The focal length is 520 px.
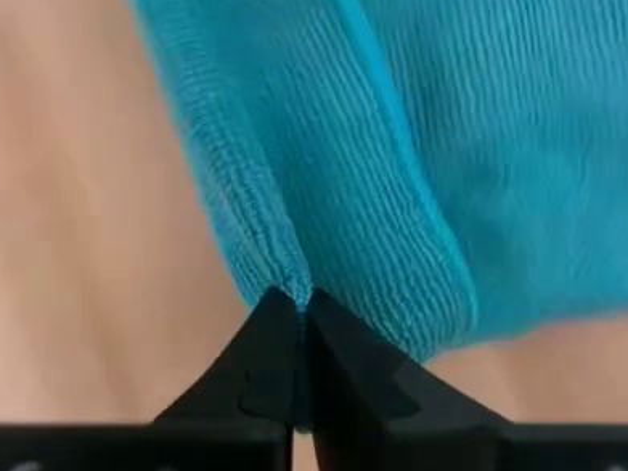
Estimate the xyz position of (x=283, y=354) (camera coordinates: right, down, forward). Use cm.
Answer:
(-0.4, 1.7, 7.3)

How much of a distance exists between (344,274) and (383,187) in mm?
21

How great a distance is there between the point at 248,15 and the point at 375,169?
0.047m

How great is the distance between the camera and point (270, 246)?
106 mm

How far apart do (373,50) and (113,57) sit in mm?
70

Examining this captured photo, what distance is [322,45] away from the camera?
0.398 feet

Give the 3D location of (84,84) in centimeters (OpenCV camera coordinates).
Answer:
(-6.4, -4.2, 13.8)

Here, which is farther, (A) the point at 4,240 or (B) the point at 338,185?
(A) the point at 4,240

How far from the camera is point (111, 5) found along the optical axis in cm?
13.6

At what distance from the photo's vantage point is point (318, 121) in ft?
0.394

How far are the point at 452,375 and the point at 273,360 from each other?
7.8 centimetres

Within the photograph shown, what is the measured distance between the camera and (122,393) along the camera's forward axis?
14.1 cm

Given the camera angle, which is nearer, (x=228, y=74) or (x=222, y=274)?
(x=228, y=74)

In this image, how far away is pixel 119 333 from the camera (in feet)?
0.459

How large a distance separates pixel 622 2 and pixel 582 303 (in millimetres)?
70

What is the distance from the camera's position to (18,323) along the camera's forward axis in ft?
0.463

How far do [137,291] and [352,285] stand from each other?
6.1 cm

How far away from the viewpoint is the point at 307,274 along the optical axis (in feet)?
0.353

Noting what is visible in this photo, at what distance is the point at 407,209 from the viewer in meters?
0.119

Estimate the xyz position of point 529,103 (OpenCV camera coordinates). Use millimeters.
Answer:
(49, -31, 126)

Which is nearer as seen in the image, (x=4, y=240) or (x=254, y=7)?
(x=254, y=7)
